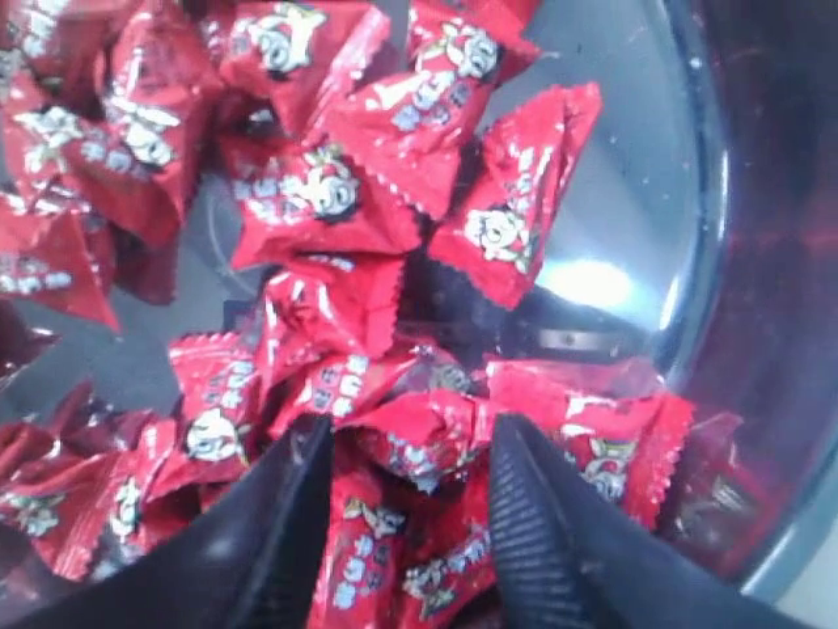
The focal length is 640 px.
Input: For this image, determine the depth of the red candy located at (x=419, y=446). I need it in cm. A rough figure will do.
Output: 13
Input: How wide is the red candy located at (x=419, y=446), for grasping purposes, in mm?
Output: 24
